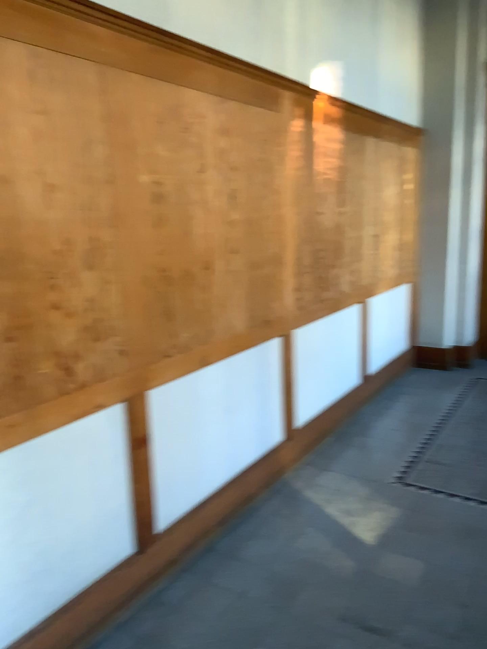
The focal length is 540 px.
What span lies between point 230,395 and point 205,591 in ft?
3.01

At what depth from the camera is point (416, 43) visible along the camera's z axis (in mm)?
4883

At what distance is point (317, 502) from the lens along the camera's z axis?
2936 millimetres

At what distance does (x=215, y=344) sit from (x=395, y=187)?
2845 mm

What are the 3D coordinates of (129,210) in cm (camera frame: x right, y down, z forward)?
(-43, -40, 203)

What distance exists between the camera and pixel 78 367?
189 centimetres

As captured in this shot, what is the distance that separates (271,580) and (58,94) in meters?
2.06

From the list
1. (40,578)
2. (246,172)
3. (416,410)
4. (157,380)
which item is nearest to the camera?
(40,578)

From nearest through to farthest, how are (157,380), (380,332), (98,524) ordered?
(98,524) → (157,380) → (380,332)

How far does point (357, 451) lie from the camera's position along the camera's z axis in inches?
139

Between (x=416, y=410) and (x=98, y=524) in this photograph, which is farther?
(x=416, y=410)

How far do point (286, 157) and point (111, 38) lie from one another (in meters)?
1.35

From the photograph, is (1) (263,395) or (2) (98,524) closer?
(2) (98,524)

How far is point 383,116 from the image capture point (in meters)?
4.28

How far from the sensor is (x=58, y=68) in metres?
1.72

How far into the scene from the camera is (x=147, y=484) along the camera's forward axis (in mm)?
2240

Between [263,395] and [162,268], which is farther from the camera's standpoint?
[263,395]

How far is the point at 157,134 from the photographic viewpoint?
7.00ft

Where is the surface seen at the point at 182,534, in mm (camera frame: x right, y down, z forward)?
(-276, 1003, 2490)

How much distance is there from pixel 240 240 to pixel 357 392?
208cm

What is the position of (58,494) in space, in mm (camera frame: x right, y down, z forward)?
(-643, 618, 1887)

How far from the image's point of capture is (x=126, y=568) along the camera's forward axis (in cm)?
219

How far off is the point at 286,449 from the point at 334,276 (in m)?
1.23
